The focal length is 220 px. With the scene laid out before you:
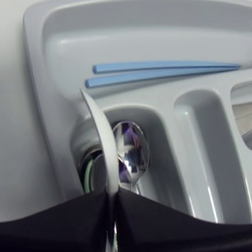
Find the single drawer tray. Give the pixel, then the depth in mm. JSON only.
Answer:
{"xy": [46, 96], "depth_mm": 120}

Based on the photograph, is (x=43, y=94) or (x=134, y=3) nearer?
(x=43, y=94)

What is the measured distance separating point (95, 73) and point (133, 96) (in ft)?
0.16

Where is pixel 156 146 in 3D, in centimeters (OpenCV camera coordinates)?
(2.0, 1.3, 14.3)

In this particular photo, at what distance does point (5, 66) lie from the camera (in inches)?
5.72

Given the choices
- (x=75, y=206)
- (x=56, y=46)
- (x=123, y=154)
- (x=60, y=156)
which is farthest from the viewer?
(x=56, y=46)

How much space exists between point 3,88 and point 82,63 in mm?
63

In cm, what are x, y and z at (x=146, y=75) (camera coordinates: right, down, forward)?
(1.7, -4.1, 17.8)

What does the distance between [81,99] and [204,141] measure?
100mm

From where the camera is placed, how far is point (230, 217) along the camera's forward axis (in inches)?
6.14

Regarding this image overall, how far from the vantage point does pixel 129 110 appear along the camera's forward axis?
13.2 cm

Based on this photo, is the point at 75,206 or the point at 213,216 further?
the point at 213,216

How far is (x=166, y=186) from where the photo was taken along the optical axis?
5.58 inches

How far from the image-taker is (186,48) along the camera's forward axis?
0.681 feet

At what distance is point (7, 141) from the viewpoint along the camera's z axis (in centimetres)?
13.5

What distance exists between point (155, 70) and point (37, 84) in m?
0.10

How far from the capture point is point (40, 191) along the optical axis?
0.14 m

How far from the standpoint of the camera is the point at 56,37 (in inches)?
6.11
